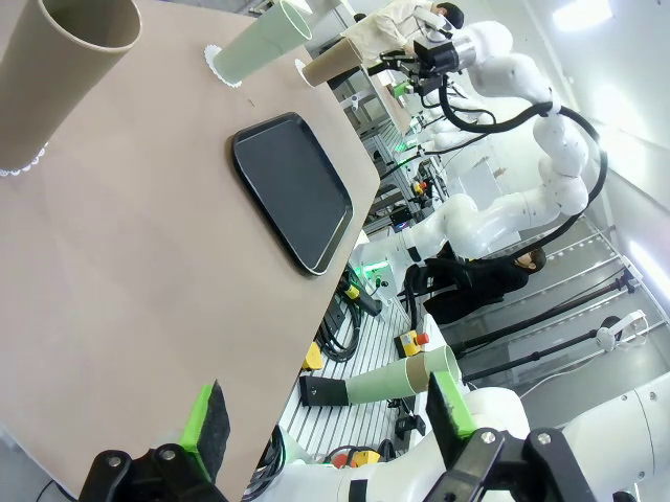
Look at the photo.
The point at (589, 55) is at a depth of 273.5cm.
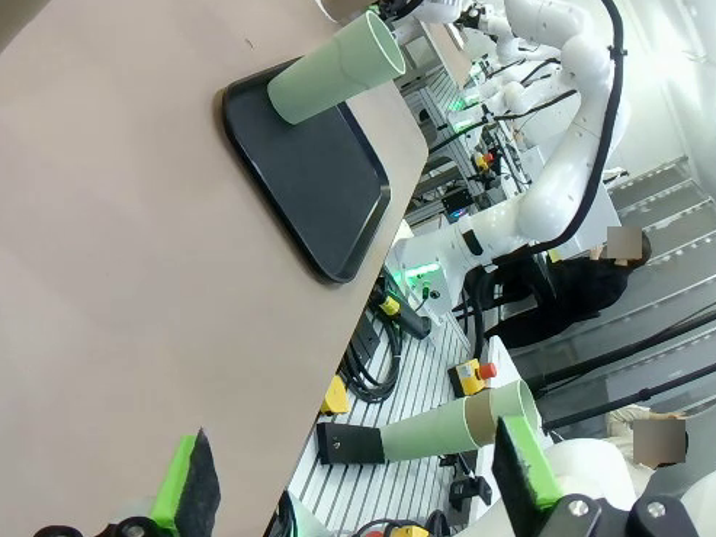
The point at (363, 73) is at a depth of 56.0cm.
